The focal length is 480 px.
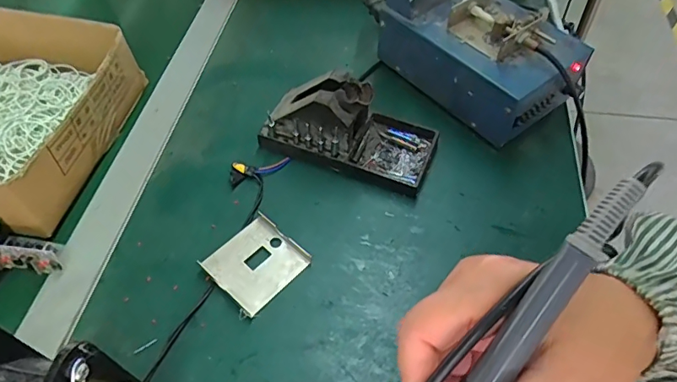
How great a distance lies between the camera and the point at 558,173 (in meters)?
0.461

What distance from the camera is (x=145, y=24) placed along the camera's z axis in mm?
1196

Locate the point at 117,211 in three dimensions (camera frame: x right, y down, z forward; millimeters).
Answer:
(-198, 19, 428)

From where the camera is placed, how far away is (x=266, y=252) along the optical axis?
404mm

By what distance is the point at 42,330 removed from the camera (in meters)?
0.359

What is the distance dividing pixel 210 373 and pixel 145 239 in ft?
0.446

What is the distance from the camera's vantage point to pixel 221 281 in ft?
1.251

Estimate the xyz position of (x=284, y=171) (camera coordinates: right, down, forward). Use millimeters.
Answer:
(-52, -19, 459)

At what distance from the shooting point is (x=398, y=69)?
0.542 m

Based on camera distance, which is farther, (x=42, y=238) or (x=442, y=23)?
(x=442, y=23)

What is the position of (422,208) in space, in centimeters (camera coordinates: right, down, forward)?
(7.6, 1.6, 43.4)

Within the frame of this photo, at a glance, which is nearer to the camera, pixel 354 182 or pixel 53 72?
pixel 354 182

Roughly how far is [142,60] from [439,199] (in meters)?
1.048

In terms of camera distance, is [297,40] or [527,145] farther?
[297,40]

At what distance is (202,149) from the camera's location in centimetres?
48.2

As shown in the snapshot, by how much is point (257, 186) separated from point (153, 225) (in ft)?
0.321

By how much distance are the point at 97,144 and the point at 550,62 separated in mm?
440

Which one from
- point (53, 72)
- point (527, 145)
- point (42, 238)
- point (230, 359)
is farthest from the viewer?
point (53, 72)

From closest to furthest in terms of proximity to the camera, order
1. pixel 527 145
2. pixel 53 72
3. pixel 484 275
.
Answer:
pixel 484 275
pixel 527 145
pixel 53 72

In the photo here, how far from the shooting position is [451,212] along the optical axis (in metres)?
0.431

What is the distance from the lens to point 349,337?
362 millimetres

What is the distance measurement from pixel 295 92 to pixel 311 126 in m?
0.062

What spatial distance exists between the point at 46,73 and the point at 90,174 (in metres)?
0.173
